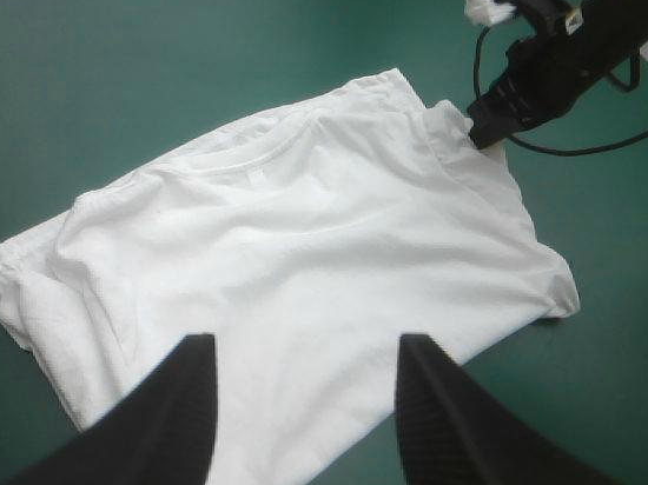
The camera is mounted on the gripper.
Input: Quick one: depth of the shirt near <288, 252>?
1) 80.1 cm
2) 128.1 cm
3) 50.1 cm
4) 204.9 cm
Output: 3)
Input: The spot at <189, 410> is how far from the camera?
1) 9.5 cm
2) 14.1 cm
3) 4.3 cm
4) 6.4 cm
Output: 1)
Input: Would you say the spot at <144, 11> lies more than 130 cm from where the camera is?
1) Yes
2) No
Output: 2)
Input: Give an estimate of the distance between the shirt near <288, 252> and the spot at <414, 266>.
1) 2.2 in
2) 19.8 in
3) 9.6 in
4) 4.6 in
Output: 4)
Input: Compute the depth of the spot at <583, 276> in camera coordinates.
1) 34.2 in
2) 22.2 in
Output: 2)
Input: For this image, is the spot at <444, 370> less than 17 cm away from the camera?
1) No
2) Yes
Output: 2)
